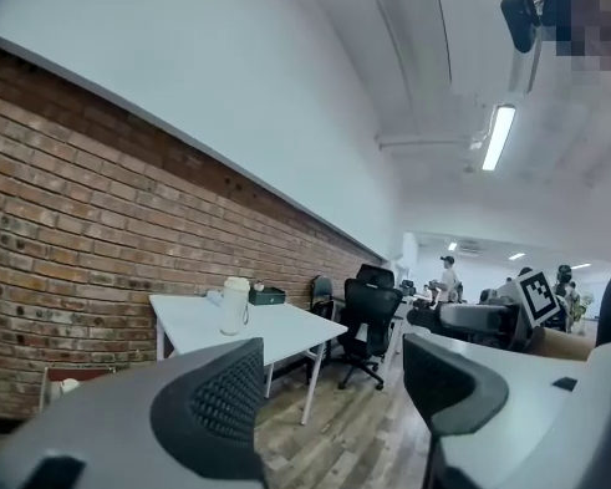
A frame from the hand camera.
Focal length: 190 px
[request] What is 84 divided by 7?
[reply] 12
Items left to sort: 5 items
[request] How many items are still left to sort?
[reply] 5 items
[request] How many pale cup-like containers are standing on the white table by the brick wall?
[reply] There is one pale cup-like container on the table.
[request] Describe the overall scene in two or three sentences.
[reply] A gripper with dark textured pads points into a bright office with a wooden-look floor and a brick wall on the left. A white table holds a pale cup-like container and a dark box, with black office chairs nearby. People and more equipment can be seen in the background on the right.
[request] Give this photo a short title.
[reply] Office beside a brick wall
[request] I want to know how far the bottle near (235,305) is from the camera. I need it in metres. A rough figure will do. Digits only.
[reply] 0.6
